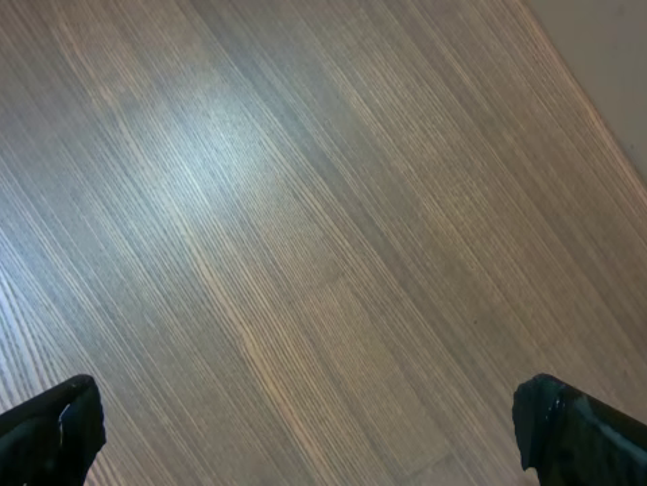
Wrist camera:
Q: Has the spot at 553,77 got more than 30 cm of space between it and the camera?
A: yes
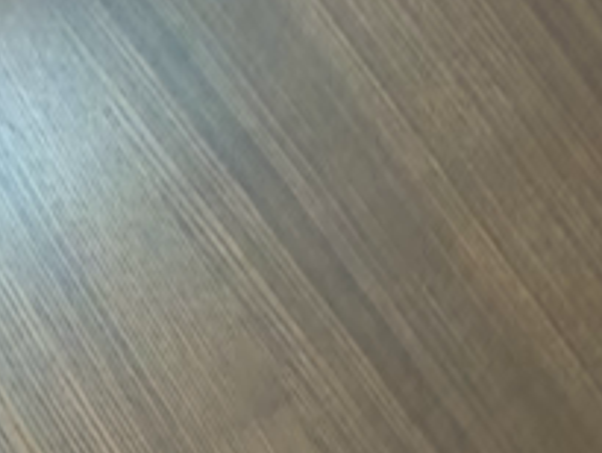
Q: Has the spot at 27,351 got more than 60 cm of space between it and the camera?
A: no
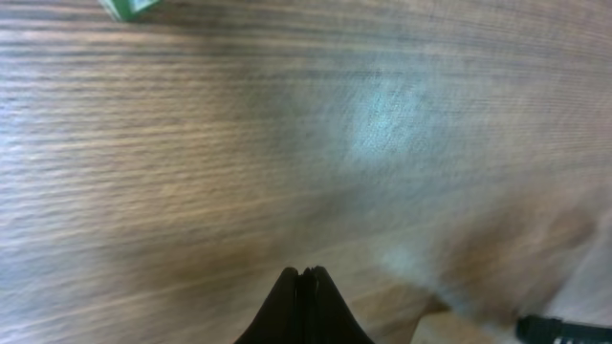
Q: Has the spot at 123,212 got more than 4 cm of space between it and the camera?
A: yes
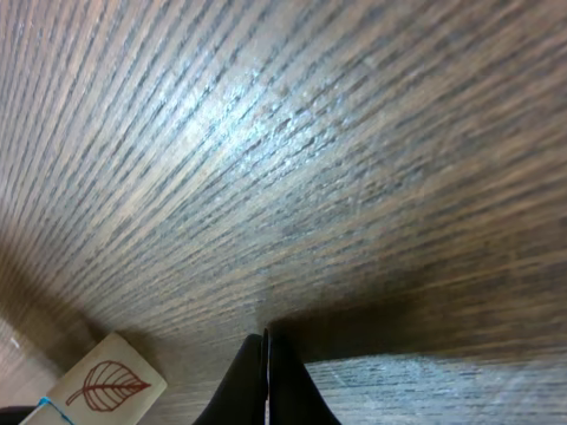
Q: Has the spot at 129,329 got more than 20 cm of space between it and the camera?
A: no
